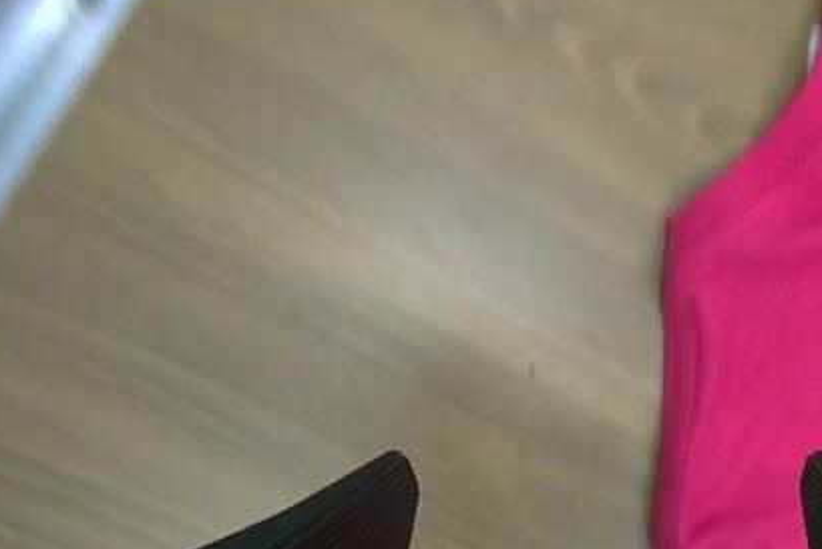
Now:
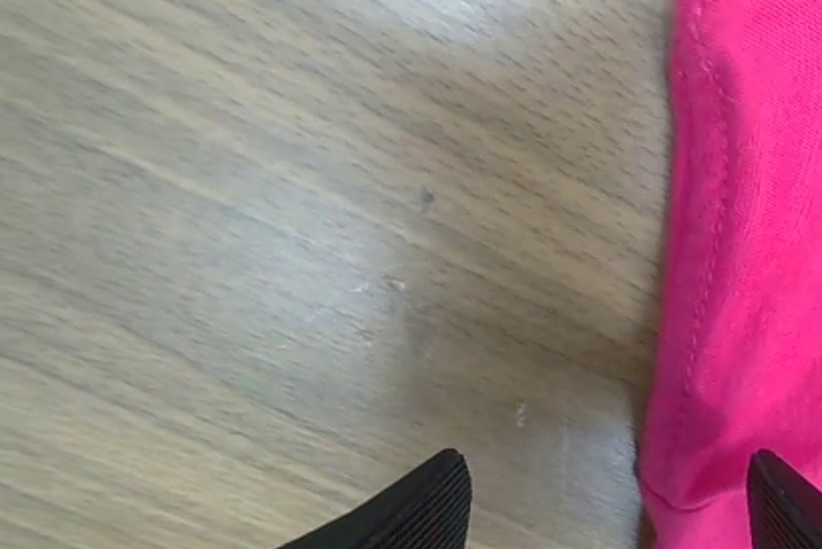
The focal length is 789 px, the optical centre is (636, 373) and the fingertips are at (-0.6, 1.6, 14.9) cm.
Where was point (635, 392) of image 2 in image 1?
[650, 482]
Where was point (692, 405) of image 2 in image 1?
[685, 487]
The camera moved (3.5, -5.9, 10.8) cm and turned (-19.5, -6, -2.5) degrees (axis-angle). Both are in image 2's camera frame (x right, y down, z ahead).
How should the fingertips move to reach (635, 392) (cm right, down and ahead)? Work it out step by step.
In image 1: (650, 482)
Lens distortion: small
Without the rotation = (650, 482) rotated by (19.5, 6, 2.5) degrees = (736, 213)
Shift in y = 213 - 392 = -179 px
Pixels from centre = 213 - 373 = -160 px
Depth = (focal length · move down - pixels from centre · move ahead) / shift = (789 · (-5.9) - (-160) · 10.8) / (-179) = (-4655.1 - (-1728)) / (-179) = -2927.1 / (-179) = 16.4 cm
Right of the camera = (x - centre x) · depth / focal length = (635 - 636) · 16.4 / 789 = 0.0 cm
Down from the camera = (y - centre y) · depth / focal length = (392 - 373) · 16.4 / 789 = 0.4 cm
From the fingertips = (right, down, depth) - fingertips = (0.0, 0.4, 16.4) - (-0.6, 1.6, 14.9) = (0.6, -1.2, 1.5) cm
Between the fingers? no
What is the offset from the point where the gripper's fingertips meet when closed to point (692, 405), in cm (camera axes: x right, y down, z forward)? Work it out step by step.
In image 1: (685, 487)
Lens distortion: small
Without the rotation = (685, 487) rotated by (19.5, 6, 2.5) degrees = (771, 219)
Shift in y = 219 - 405 = -186 px
Pixels from centre = 219 - 373 = -154 px
Depth = (focal length · move down - pixels from centre · move ahead) / shift = (789 · (-5.9) - (-154) · 10.8) / (-186) = (-4655.1 - (-1663.2)) / (-186) = -2991.9 / (-186) = 16.1 cm
Right of the camera = (x - centre x) · depth / focal length = (692 - 636) · 16.1 / 789 = 1.1 cm
Down from the camera = (y - centre y) · depth / focal length = (405 - 373) · 16.1 / 789 = 0.7 cm
From the fingertips = (right, down, depth) - fingertips = (1.1, 0.7, 16.1) - (-0.6, 1.6, 14.9) = (1.7, -0.9, 1.2) cm
Between the fingers? maybe
